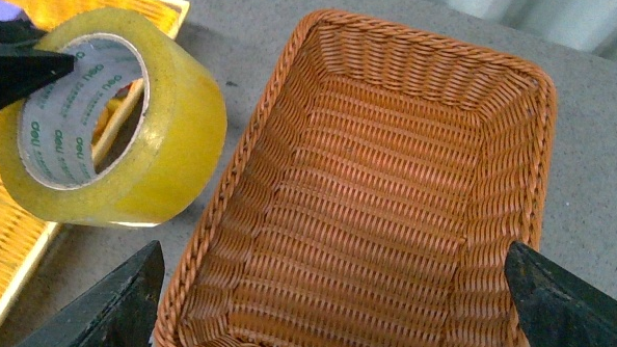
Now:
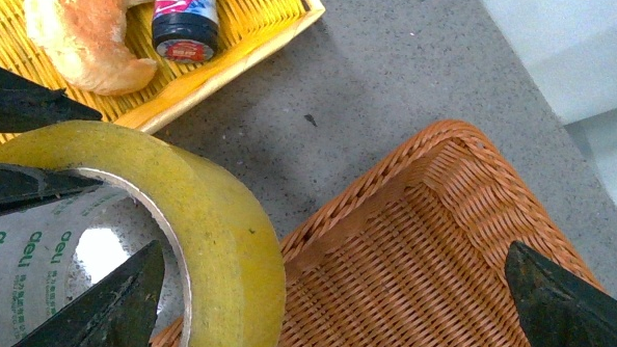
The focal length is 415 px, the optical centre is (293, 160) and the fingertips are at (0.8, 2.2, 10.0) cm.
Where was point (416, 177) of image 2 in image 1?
[322, 72]
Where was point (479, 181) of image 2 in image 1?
[359, 41]
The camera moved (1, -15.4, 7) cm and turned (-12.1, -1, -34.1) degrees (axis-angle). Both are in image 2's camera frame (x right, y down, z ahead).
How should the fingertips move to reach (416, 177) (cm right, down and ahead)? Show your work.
Same point in image 1: (322, 72)
Lens distortion: small
Corrected for the turn = (322, 72) rotated by (12.1, 1, 34.1) degrees = (405, 16)
Disparity in y = 16 - 177 = -161 px
Pixels from centre = 16 - 160 = -144 px
Depth = (focal length × move down - pixels from centre × move ahead) / disparity = (415 × (-15.4) - (-144) × 7) / (-161) = (-6391 - (-1008)) / (-161) = -5383 / (-161) = 33.4 cm
Right of the camera = (x - centre x) × depth / focal length = (416 - 293) × 33.4 / 415 = 9.9 cm
Down from the camera = (y - centre y) × depth / focal length = (177 - 160) × 33.4 / 415 = 1.4 cm
From the fingertips = (right, down, depth) - fingertips = (9.9, 1.4, 33.4) - (0.8, 2.2, 10.0) = (9.1, -0.8, 23.4) cm
Between the fingers? no
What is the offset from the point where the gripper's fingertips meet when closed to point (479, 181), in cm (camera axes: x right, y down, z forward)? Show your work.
Same point in image 1: (359, 41)
Lens distortion: small
Corrected for the turn = (359, 41) rotated by (12.1, 1, 34.1) degrees = (458, 10)
Disparity in y = 10 - 181 = -171 px
Pixels from centre = 10 - 160 = -150 px
Depth = (focal length × move down - pixels from centre × move ahead) / disparity = (415 × (-15.4) - (-150) × 7) / (-171) = (-6391 - (-1050)) / (-171) = -5341 / (-171) = 31.2 cm
Right of the camera = (x - centre x) × depth / focal length = (479 - 293) × 31.2 / 415 = 14.0 cm
Down from the camera = (y - centre y) × depth / focal length = (181 - 160) × 31.2 / 415 = 1.6 cm
From the fingertips = (right, down, depth) - fingertips = (14.0, 1.6, 31.2) - (0.8, 2.2, 10.0) = (13.2, -0.6, 21.2) cm
Between the fingers? no
